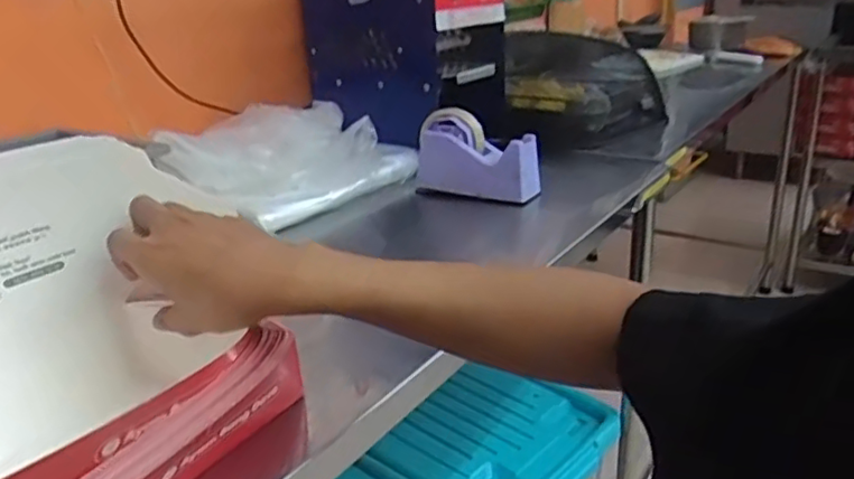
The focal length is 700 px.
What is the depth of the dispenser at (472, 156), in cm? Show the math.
Endpoints: (418, 155), (538, 155)
Actual size ≈ 15.5 cm
Size in pixels = 538 − 418 = 120 px
Depth = focal length × actual size ÷ size in pixels = 700 × 15.5 ÷ 120 = 90.4 cm
